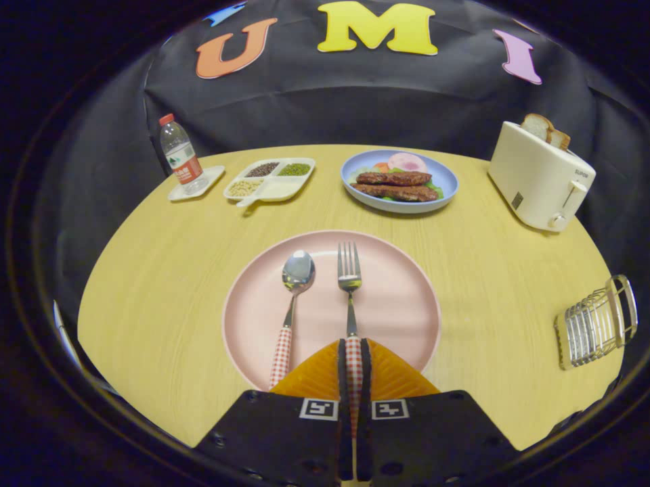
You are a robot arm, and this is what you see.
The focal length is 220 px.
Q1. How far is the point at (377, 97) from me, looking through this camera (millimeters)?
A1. 490 millimeters.

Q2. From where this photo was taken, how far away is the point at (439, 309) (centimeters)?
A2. Close to 17.0 centimeters.

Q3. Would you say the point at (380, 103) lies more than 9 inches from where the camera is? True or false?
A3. true

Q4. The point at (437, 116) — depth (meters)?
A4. About 0.489 meters from the camera.

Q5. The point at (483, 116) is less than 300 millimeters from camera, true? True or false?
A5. false

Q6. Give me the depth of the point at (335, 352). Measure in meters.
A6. That's 0.125 meters.

